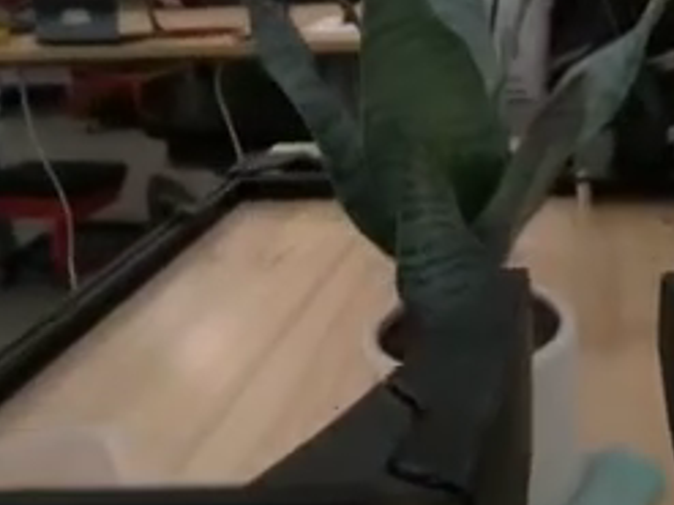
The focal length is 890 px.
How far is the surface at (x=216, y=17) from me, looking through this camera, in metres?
2.99
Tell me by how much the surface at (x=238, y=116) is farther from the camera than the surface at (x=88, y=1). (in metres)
0.41
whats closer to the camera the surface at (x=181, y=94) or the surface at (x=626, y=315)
surface at (x=626, y=315)
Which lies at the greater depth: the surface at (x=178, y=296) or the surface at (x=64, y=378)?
surface at (x=178, y=296)
